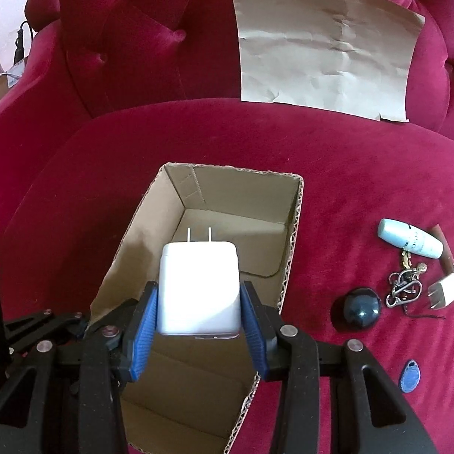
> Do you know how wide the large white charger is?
approximately 4.0 centimeters
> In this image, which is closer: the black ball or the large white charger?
the large white charger
